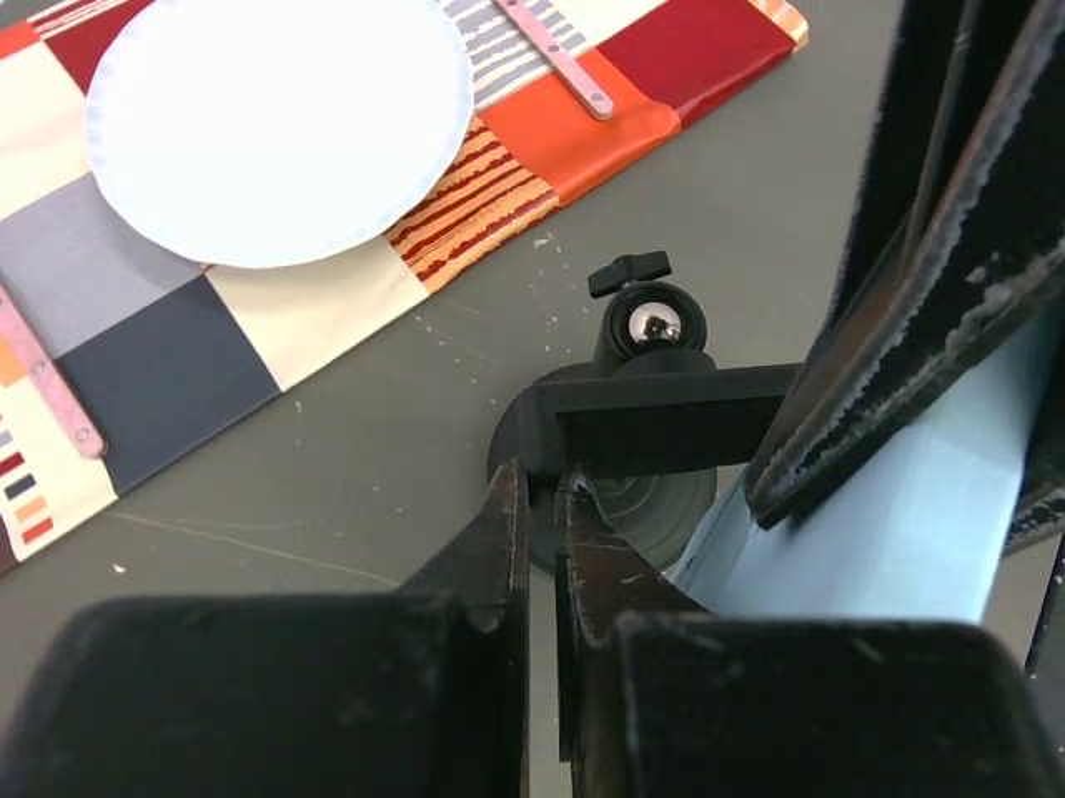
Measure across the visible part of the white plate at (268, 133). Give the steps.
Real span ≈ 19.9 cm
Edges: (87, 134), (463, 134)
Span in pixels = 463 − 87 = 376 px
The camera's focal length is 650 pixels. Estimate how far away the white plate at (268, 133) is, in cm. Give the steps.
Distance = focal length × real span ÷ span in pixels = 650 × 19.9 ÷ 376 = 34.4 cm
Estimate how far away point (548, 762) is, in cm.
28.9
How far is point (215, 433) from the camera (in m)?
0.329
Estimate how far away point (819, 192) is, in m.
0.385
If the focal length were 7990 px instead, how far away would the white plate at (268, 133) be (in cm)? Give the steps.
Distance = focal length × real span ÷ span in pixels = 7990 × 19.9 ÷ 376 = 422.9 cm
